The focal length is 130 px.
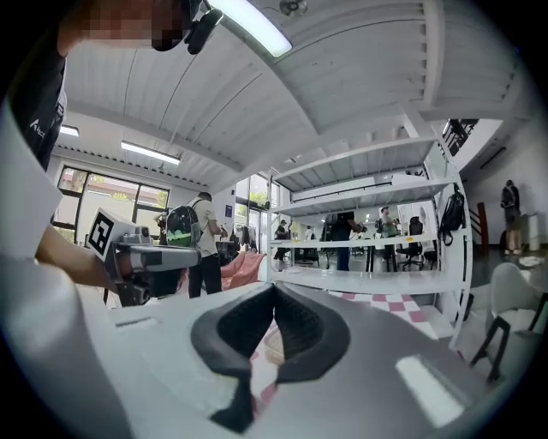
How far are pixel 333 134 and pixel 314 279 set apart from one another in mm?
2248

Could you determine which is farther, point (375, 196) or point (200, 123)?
point (200, 123)

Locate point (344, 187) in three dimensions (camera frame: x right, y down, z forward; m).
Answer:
(3.421, -1.562, 5.867)

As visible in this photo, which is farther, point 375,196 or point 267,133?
point 267,133

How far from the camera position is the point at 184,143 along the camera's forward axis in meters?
2.08

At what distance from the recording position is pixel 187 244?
1.16 metres

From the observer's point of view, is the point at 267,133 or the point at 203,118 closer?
the point at 203,118

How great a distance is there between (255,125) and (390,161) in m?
2.15

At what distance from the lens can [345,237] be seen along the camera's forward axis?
1810mm

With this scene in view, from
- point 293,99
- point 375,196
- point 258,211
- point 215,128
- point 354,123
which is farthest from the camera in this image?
point 258,211

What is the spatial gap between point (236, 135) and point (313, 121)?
1.46 metres

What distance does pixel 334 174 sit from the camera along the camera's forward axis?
1.61m

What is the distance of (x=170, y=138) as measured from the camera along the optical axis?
1.87 meters

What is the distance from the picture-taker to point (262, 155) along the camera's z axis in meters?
2.78

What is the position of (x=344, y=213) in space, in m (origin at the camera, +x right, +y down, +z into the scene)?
(1.052, -0.089, 1.831)

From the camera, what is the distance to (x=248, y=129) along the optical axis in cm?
209.1

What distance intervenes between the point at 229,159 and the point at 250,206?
12.206 ft

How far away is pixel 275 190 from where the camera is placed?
8.12 m

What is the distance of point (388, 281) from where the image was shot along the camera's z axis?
920mm

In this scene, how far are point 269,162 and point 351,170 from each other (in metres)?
1.81

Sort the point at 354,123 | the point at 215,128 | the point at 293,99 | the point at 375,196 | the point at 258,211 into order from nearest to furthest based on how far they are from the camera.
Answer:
the point at 375,196 → the point at 293,99 → the point at 354,123 → the point at 215,128 → the point at 258,211

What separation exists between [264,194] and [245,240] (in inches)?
126.08

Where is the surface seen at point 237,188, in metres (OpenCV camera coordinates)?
(-1.801, -1.466, 5.951)
